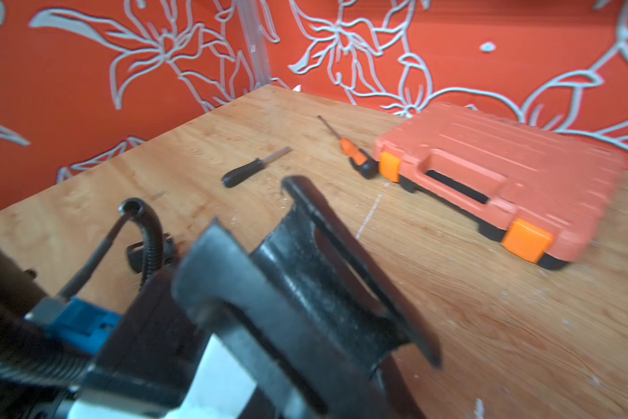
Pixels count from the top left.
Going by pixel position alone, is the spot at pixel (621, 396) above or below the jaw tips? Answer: below
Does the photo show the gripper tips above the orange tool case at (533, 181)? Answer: no
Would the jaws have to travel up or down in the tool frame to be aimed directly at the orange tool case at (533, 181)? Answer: down
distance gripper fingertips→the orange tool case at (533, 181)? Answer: 12.3 inches
